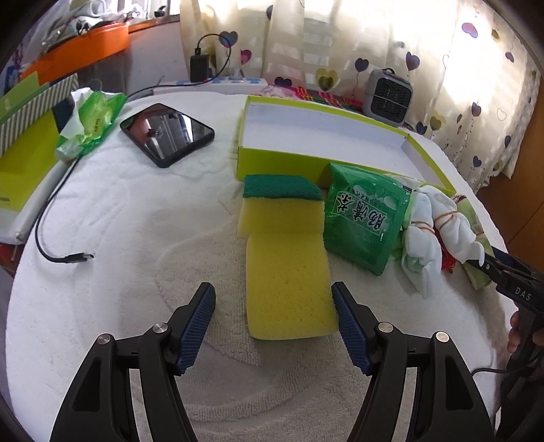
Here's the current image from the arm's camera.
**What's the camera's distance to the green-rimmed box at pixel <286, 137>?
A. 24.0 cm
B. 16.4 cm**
A

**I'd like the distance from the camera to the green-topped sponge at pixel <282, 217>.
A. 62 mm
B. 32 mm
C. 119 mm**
C

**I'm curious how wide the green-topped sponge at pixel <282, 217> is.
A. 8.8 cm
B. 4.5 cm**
B

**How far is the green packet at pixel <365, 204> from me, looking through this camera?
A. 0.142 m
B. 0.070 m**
A

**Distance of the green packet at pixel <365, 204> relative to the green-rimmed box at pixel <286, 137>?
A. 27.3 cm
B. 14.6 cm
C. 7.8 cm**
B

